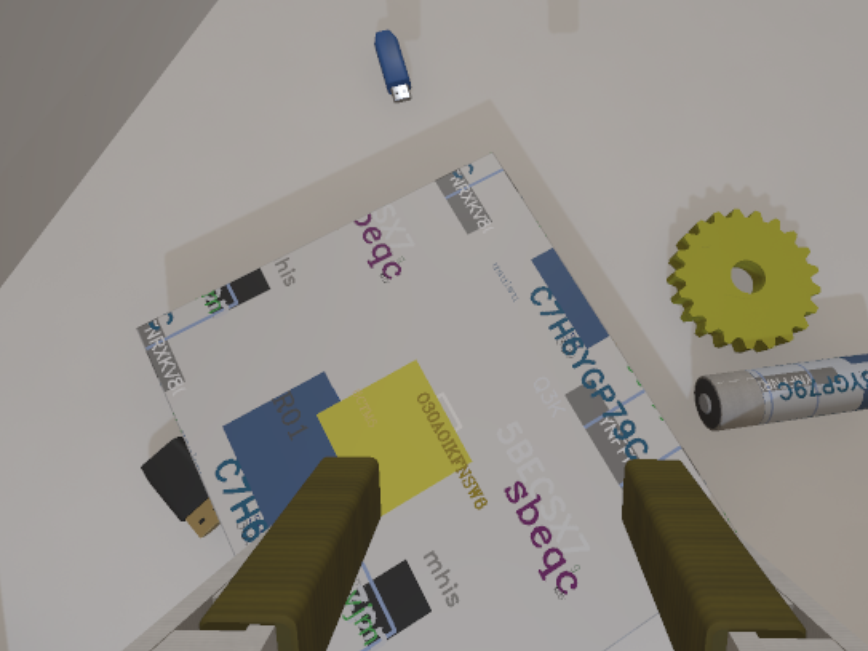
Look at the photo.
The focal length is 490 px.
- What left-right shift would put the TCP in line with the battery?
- right 10.7 cm
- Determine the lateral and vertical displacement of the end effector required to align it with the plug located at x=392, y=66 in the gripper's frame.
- left 4.9 cm / up 11.5 cm
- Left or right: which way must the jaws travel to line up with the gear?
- right
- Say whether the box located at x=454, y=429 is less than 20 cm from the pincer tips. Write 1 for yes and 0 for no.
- 1
